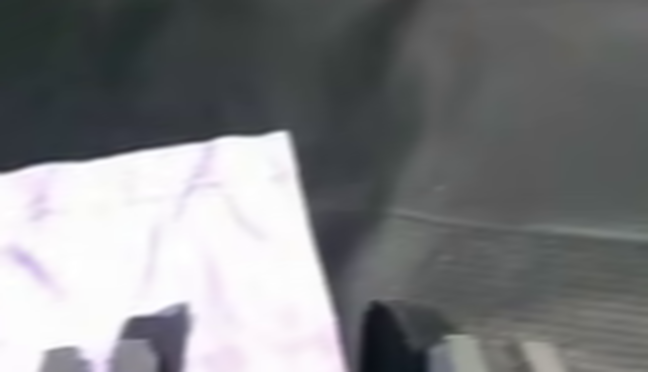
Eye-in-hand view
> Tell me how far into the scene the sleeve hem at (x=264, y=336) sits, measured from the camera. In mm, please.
251 mm
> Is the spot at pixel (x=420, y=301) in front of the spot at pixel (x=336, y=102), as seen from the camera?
yes
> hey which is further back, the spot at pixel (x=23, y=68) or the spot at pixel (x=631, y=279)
the spot at pixel (x=23, y=68)
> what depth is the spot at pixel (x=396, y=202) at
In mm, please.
260 mm
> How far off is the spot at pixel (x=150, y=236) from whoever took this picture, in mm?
251 mm
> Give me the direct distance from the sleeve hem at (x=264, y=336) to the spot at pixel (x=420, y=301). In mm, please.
49 mm
